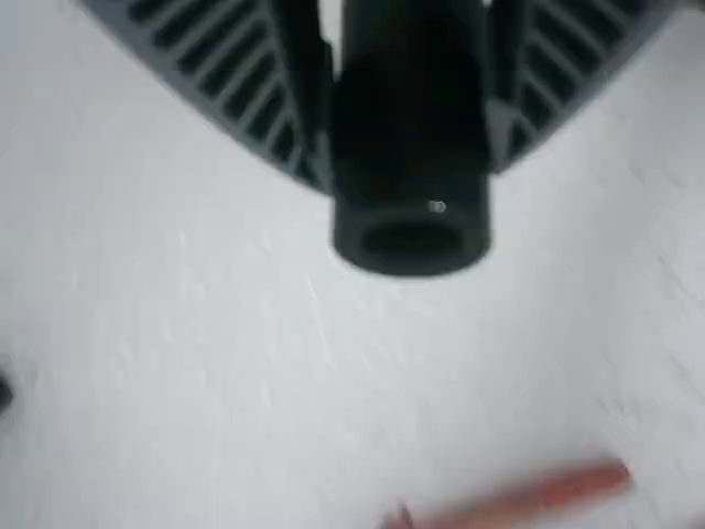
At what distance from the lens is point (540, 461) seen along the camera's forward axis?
0.275 meters

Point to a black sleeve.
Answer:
[410, 215]
